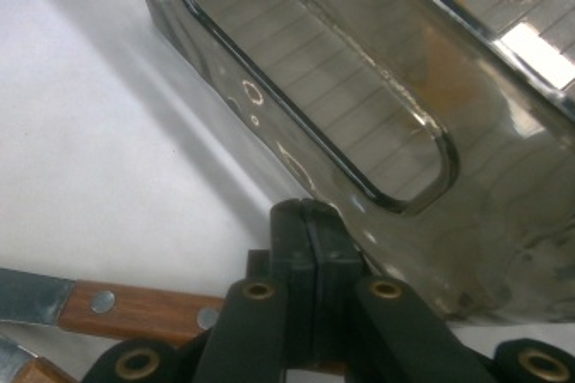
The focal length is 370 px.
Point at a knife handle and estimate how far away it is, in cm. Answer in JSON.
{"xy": [153, 313], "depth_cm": 9.3}
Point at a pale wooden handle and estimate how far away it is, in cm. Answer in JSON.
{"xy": [41, 380], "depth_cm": 8.7}
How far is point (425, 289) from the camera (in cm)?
9.2
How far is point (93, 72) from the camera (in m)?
0.131
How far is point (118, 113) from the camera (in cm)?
12.6
